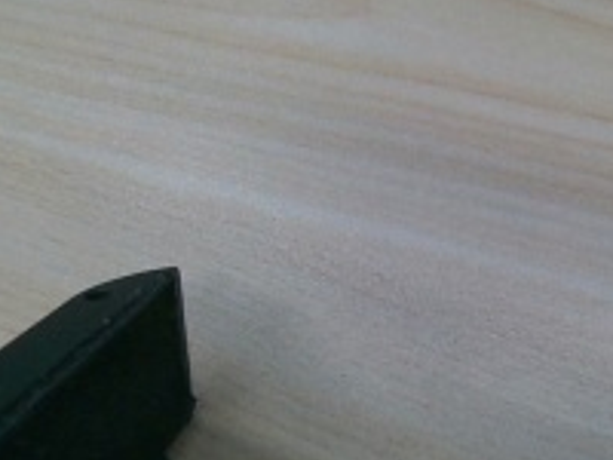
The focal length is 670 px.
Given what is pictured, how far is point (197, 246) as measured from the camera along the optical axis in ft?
0.39

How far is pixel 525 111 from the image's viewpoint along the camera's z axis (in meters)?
0.12

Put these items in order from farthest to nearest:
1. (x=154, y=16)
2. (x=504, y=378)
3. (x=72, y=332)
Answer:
(x=154, y=16)
(x=504, y=378)
(x=72, y=332)

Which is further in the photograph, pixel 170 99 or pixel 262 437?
pixel 170 99

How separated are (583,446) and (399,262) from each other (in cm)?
4.0

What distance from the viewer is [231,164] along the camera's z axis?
124mm

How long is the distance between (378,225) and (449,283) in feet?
0.05

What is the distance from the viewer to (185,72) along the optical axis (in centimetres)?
13.5

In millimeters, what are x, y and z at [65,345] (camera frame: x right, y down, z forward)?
(-21, 11, 66)

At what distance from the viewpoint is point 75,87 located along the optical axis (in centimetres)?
13.8

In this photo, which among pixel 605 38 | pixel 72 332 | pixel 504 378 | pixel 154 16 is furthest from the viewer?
pixel 154 16

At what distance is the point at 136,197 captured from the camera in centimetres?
12.4

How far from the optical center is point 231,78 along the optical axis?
0.13 metres

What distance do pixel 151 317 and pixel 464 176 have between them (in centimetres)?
6.1

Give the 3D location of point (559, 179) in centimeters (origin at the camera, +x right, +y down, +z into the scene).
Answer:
(4.4, -0.9, 11.0)

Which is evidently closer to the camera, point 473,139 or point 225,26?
point 473,139

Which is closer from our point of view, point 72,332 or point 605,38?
point 72,332

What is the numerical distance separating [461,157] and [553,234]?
0.85 inches

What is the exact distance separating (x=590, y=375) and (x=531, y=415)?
0.01 metres

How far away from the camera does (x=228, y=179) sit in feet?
0.40

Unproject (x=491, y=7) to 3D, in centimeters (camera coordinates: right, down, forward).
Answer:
(3.7, -4.5, 13.1)

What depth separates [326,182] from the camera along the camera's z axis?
11.9cm

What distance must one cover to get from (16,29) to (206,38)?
1.52 inches
